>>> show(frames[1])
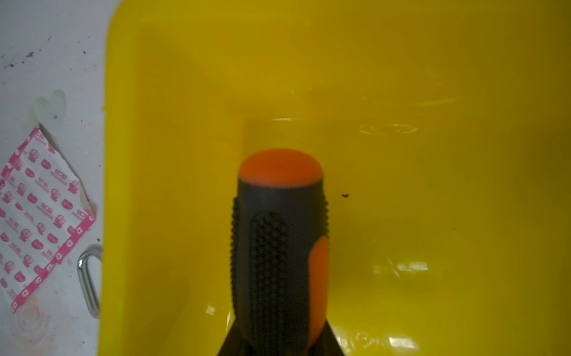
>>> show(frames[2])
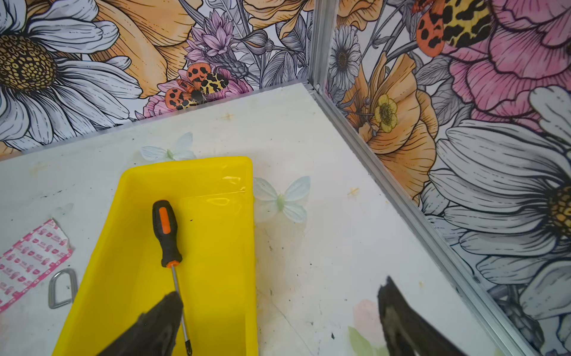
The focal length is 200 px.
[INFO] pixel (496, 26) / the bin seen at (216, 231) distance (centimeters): 40.1
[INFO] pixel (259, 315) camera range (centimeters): 24.9
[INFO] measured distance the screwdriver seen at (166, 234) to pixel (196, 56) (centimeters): 35.6
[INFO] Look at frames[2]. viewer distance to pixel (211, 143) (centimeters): 40.8
